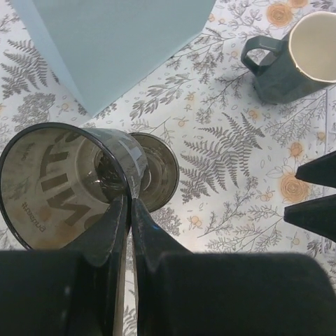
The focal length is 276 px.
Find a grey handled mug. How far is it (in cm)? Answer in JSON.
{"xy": [305, 57], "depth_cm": 30.4}
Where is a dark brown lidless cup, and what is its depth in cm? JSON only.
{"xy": [64, 185], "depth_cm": 22.1}
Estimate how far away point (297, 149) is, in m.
0.40
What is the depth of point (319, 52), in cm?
30.8
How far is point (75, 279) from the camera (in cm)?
3.1
